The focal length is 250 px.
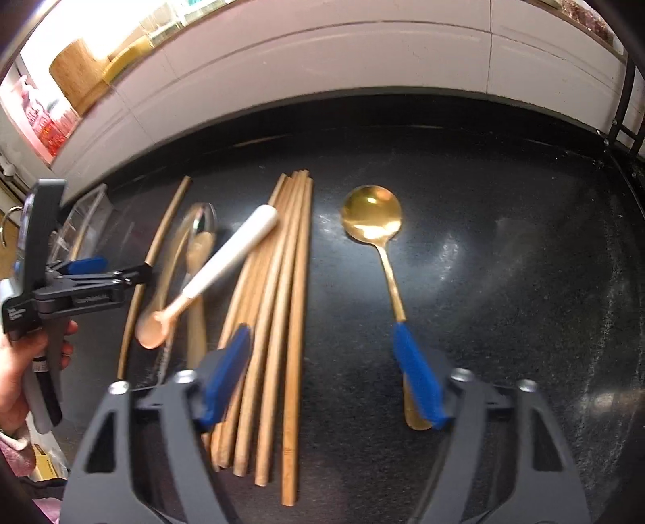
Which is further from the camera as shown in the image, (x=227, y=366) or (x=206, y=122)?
(x=206, y=122)

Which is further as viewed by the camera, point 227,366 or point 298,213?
point 298,213

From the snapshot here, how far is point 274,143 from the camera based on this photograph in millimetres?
249

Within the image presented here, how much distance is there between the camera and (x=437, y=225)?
159 mm

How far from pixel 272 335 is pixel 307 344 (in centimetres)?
2.2

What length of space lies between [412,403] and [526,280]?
4.34 inches

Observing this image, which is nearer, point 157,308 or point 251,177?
point 157,308

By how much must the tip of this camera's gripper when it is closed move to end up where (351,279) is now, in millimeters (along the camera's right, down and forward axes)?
(16, -27, 27)

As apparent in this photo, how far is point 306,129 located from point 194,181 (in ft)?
0.475

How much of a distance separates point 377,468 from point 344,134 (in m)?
0.277

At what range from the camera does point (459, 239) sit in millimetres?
151

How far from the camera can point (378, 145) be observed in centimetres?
21.0

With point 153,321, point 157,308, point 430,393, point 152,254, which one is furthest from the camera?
point 152,254

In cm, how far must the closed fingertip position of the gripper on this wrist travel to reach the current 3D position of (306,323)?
2.3

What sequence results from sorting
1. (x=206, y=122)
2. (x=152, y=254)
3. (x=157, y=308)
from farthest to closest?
(x=206, y=122) → (x=152, y=254) → (x=157, y=308)

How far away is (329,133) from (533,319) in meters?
0.247

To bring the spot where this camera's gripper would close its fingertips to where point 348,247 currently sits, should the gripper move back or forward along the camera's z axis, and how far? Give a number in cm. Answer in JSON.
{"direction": "forward", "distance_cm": 3.8}

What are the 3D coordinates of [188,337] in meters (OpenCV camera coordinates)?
(-0.103, 0.056, 0.162)

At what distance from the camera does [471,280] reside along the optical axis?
13.7 centimetres

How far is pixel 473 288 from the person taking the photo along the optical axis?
0.134 meters

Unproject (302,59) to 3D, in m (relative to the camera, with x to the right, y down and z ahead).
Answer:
(-0.021, -0.200, 0.181)

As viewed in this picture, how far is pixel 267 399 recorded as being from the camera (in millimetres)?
126

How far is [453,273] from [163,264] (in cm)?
24.7

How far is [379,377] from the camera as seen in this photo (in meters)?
0.125

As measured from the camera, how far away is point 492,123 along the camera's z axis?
182mm

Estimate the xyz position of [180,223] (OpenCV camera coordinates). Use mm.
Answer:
(-149, -43, 225)

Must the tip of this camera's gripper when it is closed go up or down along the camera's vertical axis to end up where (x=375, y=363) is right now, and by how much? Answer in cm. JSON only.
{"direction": "down", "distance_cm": 1.9}
